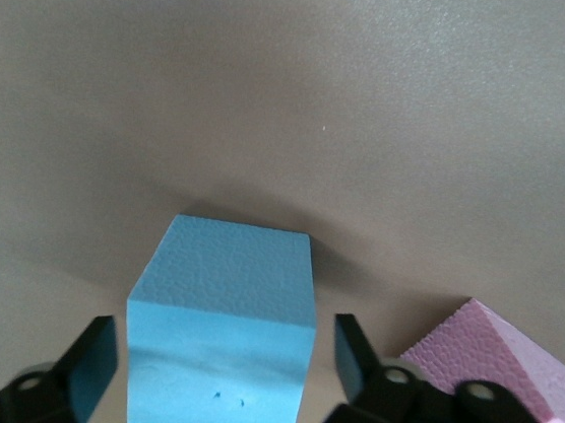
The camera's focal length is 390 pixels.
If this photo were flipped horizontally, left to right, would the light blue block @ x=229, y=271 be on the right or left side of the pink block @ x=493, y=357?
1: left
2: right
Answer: 2
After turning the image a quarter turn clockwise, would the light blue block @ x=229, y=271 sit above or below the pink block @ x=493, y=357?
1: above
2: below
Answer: 1
